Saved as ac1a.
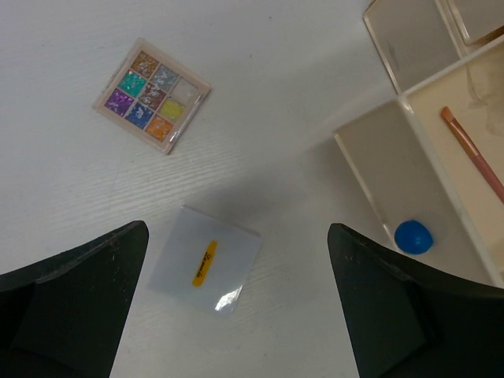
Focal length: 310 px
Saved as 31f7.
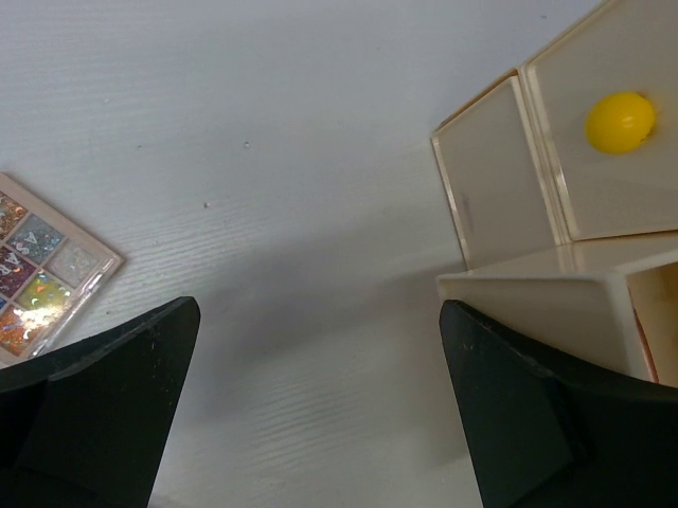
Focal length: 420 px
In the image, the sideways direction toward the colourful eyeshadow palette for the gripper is left.
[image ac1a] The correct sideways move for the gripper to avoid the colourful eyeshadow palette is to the right.
